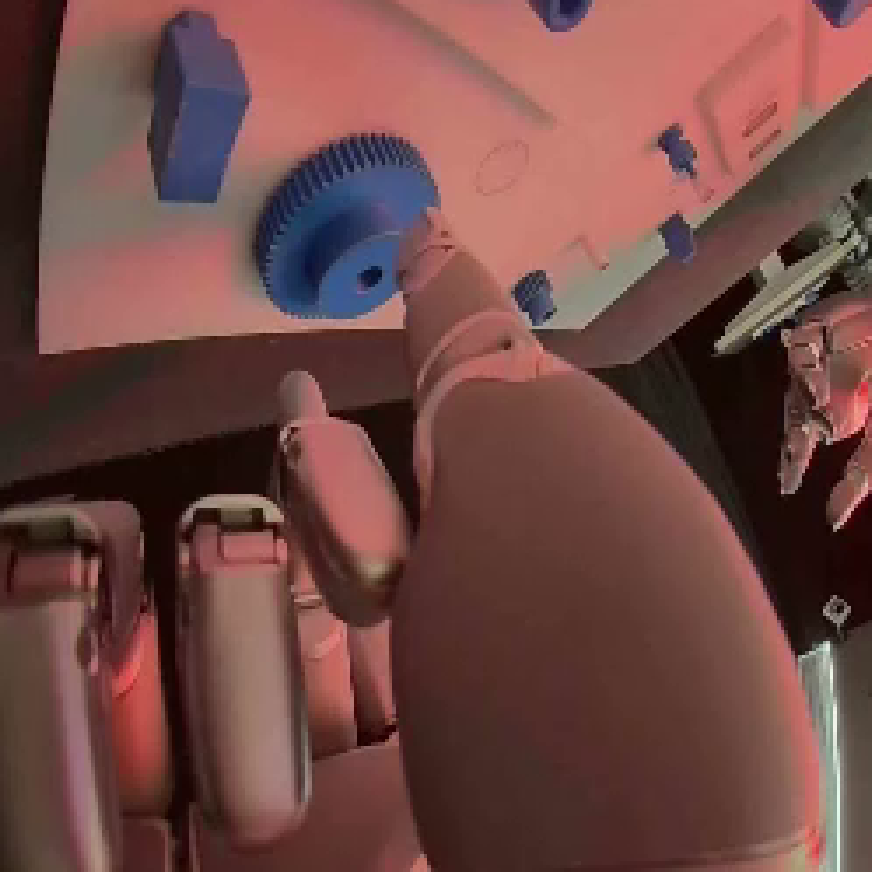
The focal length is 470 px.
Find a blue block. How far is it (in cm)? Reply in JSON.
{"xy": [194, 103], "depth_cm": 6.3}
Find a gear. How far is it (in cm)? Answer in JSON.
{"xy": [341, 215], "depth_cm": 12.4}
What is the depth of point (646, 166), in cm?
20.7
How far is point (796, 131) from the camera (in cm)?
23.5
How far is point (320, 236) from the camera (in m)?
0.126
